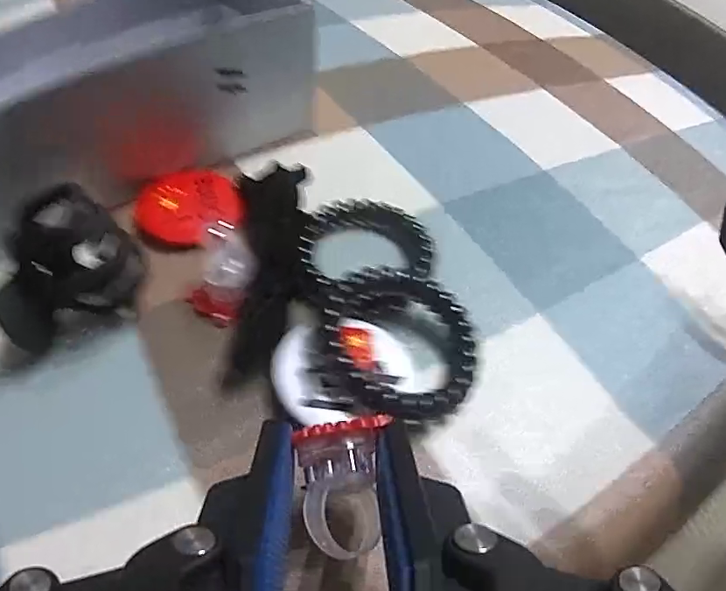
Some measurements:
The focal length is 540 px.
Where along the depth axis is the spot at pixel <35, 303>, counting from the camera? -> 14.8 cm, roughly.
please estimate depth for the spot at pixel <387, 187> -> The spot at pixel <387, 187> sits about 22.2 cm away.
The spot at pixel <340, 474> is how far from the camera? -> The spot at pixel <340, 474> sits about 12.1 cm away.
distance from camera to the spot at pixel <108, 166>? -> Depth: 18.9 cm.
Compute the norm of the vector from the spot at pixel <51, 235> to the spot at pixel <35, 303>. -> Looks like 2.6 cm.
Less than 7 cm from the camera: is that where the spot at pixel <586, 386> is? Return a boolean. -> false
